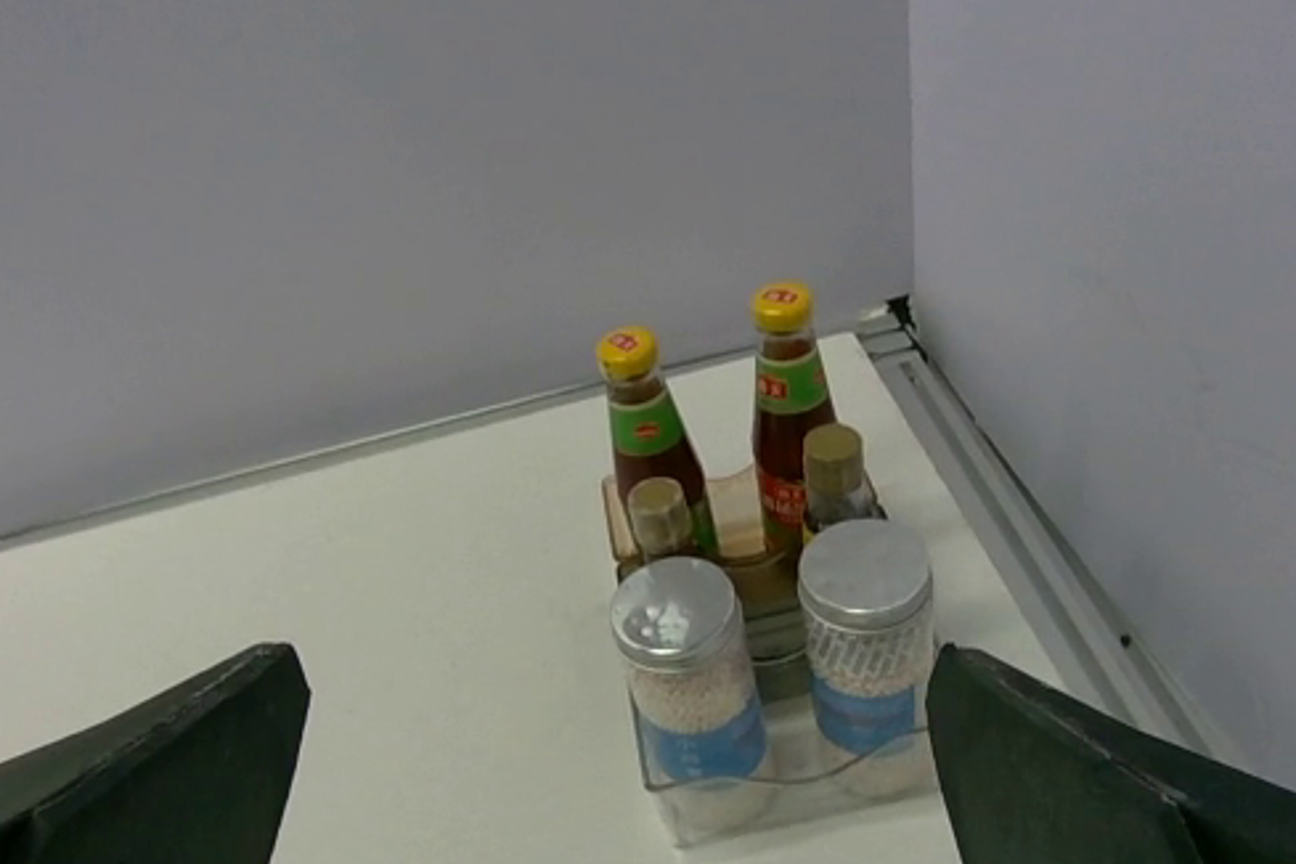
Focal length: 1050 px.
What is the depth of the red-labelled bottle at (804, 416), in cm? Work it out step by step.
Physical size ≈ 4.3 cm
Endpoints: (755, 417), (832, 416)
Apparent size = √((832 − 755)² + (417 − 416)²) = 77 px
Depth = focal length × physical size / apparent size = 1050 × 4.3 / 77 = 58.6 cm
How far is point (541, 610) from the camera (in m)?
0.689
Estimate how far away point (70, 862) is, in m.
0.088
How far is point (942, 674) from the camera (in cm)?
14.2
